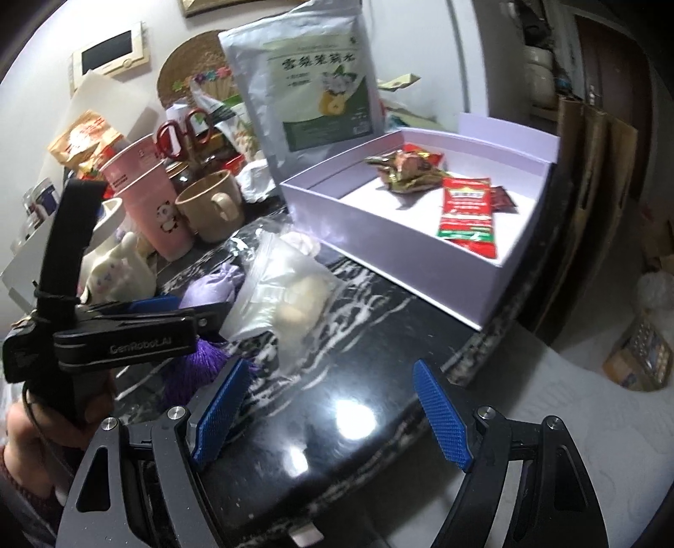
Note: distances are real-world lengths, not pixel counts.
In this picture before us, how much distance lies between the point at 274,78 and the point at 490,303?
0.330m

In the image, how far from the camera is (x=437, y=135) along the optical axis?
0.947 feet

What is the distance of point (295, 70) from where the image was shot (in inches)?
9.24

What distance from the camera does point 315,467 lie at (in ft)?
0.404

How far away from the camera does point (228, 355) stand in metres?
0.191

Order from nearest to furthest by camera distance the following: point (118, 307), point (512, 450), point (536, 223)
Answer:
1. point (512, 450)
2. point (118, 307)
3. point (536, 223)

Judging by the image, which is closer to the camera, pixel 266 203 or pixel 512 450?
pixel 512 450

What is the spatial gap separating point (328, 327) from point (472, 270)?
10.8 centimetres

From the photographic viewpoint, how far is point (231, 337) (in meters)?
0.142

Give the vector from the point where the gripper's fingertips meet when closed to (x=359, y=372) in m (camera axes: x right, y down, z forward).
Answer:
(0.017, 0.018, 0.032)

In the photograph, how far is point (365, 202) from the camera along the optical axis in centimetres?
29.1

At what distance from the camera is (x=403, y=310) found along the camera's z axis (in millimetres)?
185

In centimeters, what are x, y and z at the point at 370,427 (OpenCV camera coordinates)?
(2.3, 8.1, 13.4)

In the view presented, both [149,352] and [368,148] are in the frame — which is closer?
[149,352]

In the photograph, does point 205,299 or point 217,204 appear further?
point 217,204

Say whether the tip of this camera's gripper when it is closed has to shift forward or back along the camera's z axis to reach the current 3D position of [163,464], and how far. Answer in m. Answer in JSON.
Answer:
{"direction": "back", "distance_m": 0.081}

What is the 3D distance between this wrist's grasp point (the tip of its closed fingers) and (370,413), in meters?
0.045

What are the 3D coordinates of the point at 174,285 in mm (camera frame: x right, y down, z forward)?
(-196, -3, 281)

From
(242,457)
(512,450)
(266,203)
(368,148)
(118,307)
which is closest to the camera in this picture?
(512,450)

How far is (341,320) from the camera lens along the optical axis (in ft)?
0.629

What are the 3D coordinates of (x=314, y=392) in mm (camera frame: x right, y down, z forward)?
(-11, 67, 157)

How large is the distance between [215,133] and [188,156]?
0.307 feet

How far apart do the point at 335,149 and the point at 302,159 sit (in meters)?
0.046

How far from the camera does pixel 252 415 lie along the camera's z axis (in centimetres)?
15.3

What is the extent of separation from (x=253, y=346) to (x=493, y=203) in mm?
274

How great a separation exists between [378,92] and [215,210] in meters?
0.280

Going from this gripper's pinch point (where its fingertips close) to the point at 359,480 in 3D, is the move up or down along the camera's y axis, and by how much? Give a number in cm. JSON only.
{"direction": "down", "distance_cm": 7.3}
